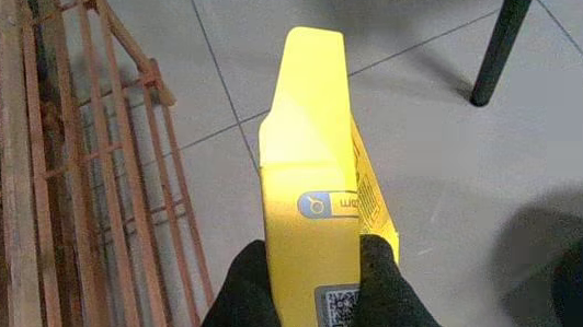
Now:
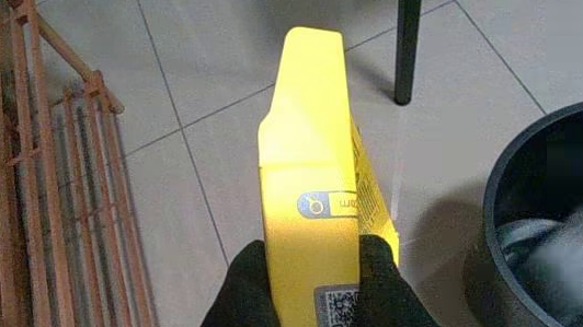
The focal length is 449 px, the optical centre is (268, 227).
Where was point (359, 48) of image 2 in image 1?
[432, 43]
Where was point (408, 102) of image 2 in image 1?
[486, 103]
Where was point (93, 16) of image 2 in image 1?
[141, 1]
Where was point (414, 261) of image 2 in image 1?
[498, 272]
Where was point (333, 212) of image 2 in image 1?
moved
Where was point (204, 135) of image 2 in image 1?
hidden
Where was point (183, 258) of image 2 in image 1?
hidden
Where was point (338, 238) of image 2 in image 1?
moved
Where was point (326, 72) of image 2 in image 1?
on the gripper
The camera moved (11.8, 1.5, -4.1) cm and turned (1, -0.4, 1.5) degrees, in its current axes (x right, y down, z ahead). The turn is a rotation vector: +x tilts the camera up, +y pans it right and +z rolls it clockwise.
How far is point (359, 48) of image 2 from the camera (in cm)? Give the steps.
In image 1: (432, 43)
Lens distortion: small
Without the rotation = (432, 43) rotated by (-1, 0.4, -1.5) degrees = (430, 47)
Disparity in x = 430 - 359 = 71 px
Pixels from centre = 430 - 268 = 162 px
Depth = (focal length × move right - pixels from centre × move ahead) / disparity = (449 × 11.8 - 162 × (-4.1)) / 71 = (5298.2 - (-664.2)) / 71 = 5962.4 / 71 = 84.0 cm
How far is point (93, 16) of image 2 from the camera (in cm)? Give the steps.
In image 1: (141, 1)
Lens distortion: small
Without the rotation = (141, 1) rotated by (-1, 0.4, -1.5) degrees = (140, 14)
Disparity in x = 140 - 93 = 47 px
Pixels from centre = 140 - 268 = -128 px
Depth = (focal length × move right - pixels from centre × move ahead) / disparity = (449 × 11.8 - (-128) × (-4.1)) / 47 = (5298.2 - 524.8) / 47 = 4773.4 / 47 = 101.6 cm
